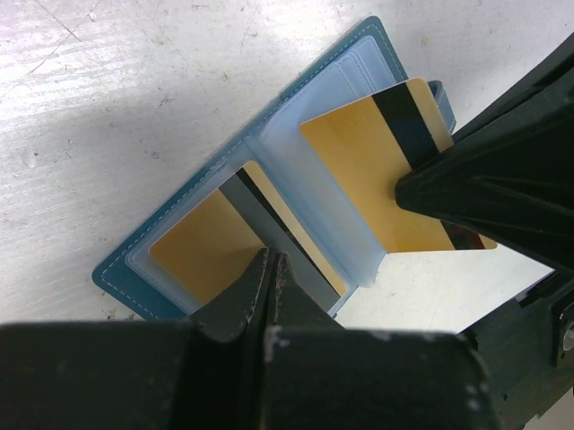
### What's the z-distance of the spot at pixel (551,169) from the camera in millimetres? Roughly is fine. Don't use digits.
ninety-six millimetres

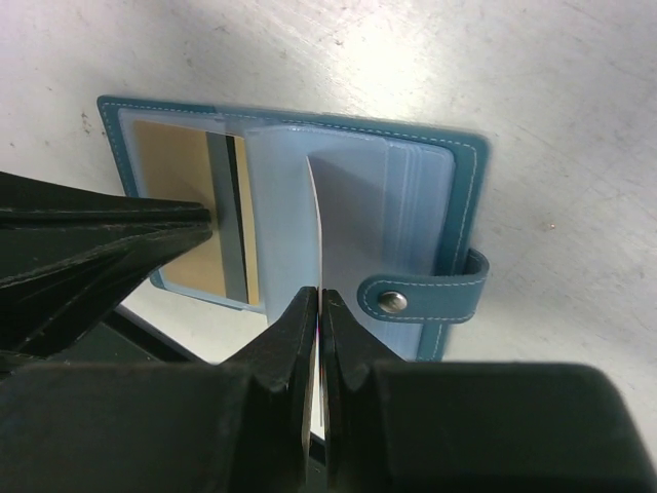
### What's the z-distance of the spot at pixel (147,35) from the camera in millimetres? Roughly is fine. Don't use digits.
one hundred fifty-one millimetres

